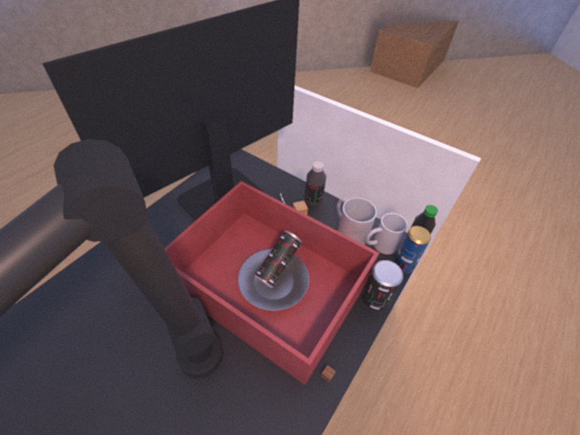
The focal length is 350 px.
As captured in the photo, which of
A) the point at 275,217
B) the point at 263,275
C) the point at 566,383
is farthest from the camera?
the point at 566,383

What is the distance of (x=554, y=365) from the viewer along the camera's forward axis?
1.588m

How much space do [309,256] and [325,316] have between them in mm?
172

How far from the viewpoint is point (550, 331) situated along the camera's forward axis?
1698 millimetres

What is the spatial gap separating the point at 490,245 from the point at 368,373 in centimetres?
108.8

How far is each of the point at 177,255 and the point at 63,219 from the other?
519 millimetres

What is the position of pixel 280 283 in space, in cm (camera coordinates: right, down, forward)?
(-2.2, 16.3, 85.5)

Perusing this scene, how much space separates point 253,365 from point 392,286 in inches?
13.30

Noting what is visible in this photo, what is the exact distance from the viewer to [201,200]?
1021 millimetres

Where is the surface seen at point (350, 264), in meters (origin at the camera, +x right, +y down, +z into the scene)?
(0.150, 0.118, 0.867)

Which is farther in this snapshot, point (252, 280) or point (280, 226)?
point (280, 226)

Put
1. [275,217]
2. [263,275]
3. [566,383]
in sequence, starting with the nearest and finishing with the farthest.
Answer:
[263,275] → [275,217] → [566,383]

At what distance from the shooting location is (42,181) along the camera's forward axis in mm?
2217

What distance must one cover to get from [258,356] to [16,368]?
0.494 metres

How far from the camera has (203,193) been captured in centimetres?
104.1

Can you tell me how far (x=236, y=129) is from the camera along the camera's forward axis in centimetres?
91.8

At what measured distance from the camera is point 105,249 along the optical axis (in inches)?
35.73

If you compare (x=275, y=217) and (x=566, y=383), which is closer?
(x=275, y=217)

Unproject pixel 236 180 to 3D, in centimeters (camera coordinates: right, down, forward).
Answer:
(-16.7, -11.6, 108.5)

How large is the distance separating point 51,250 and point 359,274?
0.694 meters

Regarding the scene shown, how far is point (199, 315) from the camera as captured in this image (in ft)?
1.984

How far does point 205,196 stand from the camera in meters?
1.033
